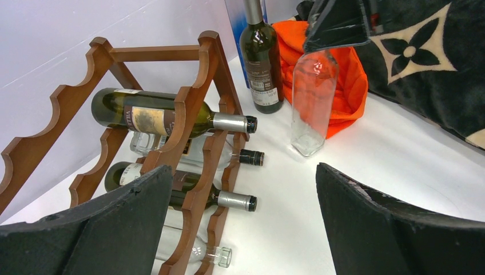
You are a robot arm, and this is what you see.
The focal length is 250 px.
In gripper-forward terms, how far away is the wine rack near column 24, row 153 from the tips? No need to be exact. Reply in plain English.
Close to 11 centimeters.

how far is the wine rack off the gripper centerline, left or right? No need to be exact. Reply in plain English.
Roughly 28 centimeters left for the wine rack.

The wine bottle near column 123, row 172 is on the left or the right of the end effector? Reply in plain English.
Going by the photo, left.

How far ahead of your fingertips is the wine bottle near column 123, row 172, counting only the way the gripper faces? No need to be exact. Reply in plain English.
Approximately 17 centimeters.

